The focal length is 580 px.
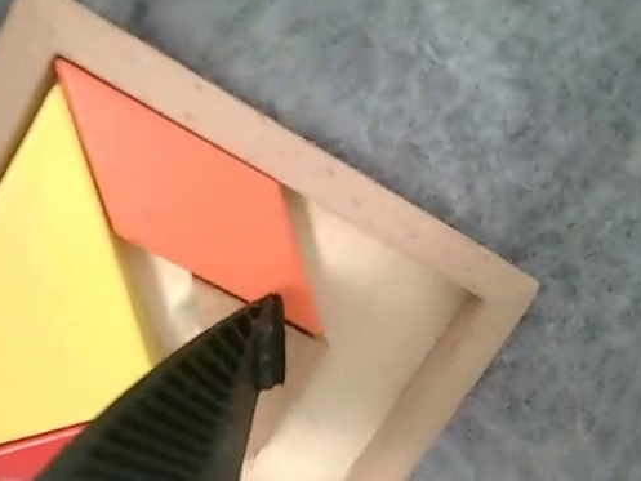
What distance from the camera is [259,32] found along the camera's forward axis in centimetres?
12.0

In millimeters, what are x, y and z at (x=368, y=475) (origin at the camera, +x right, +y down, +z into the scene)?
(12, 58, 145)

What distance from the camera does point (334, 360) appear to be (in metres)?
0.139

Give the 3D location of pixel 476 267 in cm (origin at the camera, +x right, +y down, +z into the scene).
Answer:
(3.5, 0.6, 12.9)

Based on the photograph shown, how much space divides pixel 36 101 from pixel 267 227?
0.050m

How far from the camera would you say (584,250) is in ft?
0.463

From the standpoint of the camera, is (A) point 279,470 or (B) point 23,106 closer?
(B) point 23,106

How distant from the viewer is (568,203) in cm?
13.7

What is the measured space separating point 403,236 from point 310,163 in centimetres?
2.6

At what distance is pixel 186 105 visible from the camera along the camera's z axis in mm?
112

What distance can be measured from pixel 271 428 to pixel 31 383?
5.4 centimetres

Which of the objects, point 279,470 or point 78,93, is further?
point 279,470

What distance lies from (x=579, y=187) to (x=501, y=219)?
2.0 cm

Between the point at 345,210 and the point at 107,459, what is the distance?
0.210ft

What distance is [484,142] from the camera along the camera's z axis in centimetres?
13.1

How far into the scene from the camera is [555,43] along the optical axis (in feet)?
0.416

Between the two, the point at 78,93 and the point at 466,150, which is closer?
the point at 78,93

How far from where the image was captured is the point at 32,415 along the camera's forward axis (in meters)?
0.126

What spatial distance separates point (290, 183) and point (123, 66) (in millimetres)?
39

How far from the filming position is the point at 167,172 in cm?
11.5

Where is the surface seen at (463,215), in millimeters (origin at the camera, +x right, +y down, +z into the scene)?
(33, -6, 135)
